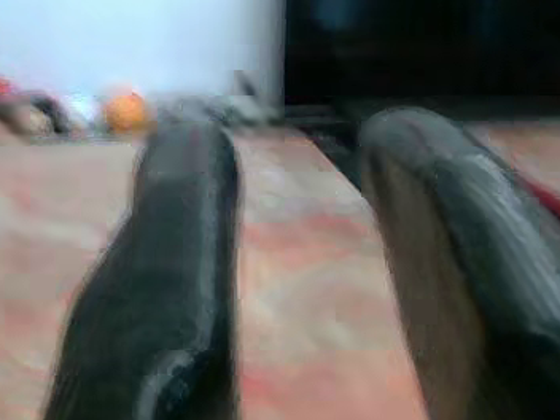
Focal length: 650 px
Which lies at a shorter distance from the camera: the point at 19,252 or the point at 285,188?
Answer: the point at 19,252
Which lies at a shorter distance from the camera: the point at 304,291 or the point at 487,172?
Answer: the point at 487,172
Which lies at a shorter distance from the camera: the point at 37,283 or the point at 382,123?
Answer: the point at 382,123
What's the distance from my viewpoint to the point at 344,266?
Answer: approx. 0.563 m
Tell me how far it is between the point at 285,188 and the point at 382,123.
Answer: approx. 0.657 m
